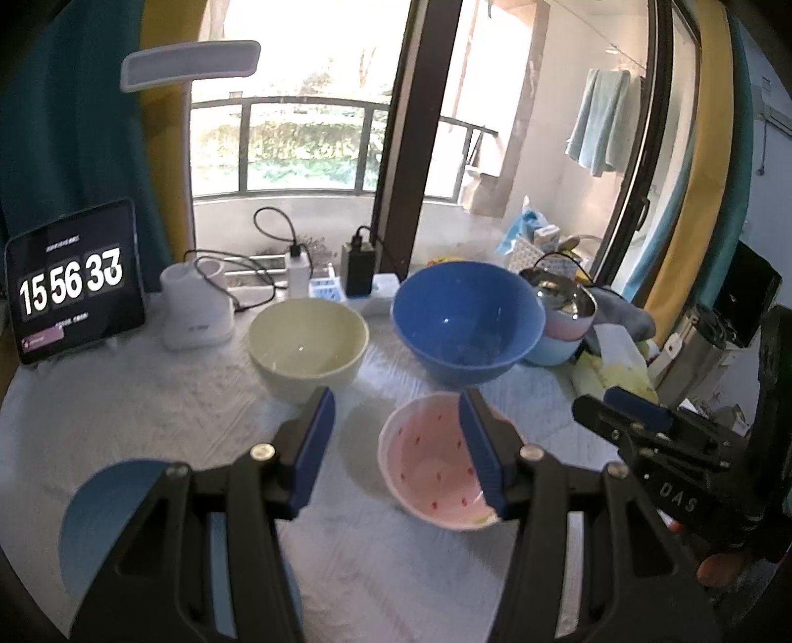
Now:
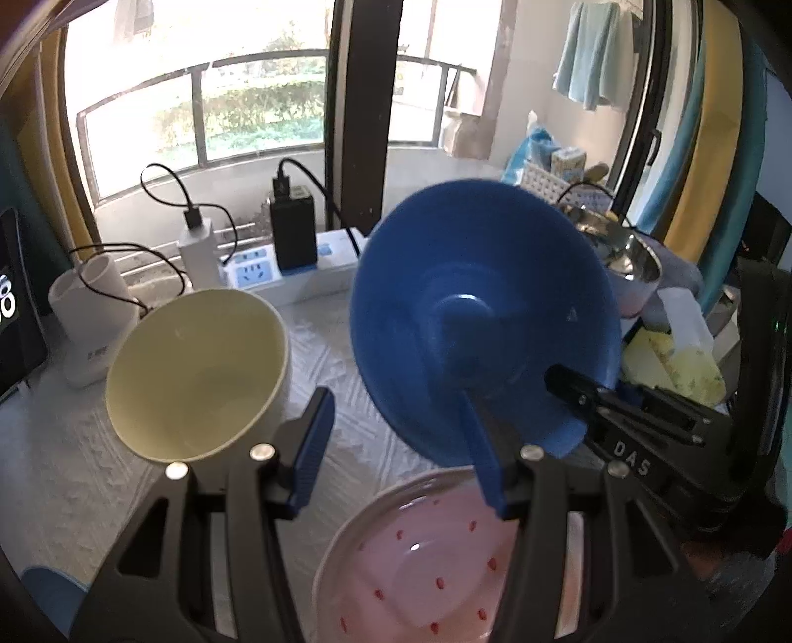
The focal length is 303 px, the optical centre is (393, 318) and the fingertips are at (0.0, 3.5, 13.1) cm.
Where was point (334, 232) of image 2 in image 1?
[384, 274]
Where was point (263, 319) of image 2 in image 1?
[350, 321]
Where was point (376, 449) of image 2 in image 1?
[404, 401]
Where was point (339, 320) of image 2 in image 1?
[382, 331]
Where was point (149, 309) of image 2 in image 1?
[243, 306]
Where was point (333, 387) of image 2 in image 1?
[378, 369]
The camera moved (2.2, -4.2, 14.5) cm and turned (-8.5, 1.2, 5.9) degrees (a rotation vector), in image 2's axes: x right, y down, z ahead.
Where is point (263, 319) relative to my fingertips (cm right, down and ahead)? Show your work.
Match in image 1: (350, 321)
Lens distortion: too large to triangulate
Depth by eye ≈ 16.8 cm
Right of the camera ≈ -7.7 cm
Down from the camera ≈ 0.1 cm
From the fingertips = (right, down, depth) − fingertips = (-7.7, 0.1, 16.8) − (0.0, 3.5, 13.1) = (-7.7, -3.4, 3.7) cm
Would the fingertips close on that exact spot? no
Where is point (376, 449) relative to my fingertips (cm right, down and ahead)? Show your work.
Match in image 1: (404, 401)
Lens distortion: small
With the camera's turn undone = (404, 401) rotated by (8.5, -1.2, -5.9) degrees = (403, 353)
Parallax in y = 353 − 449 = -96 px
Pixels from centre = 353 − 318 = 35 px
Depth = (focal length × move down − pixels from centre × move ahead) / parallax = (303 × (-4.2) − 35 × 14.5) / (-96) = (-1272.6 − 507.5) / (-96) = -1780.1 / (-96) = 18.5 cm
Right of the camera ≈ -1.1 cm
Down from the camera ≈ 8.6 cm
From the fingertips = (right, down, depth) − fingertips = (-1.1, 8.6, 18.5) − (0.0, 3.5, 13.1) = (-1.1, 5.1, 5.4) cm
Would the fingertips close on that exact spot? no
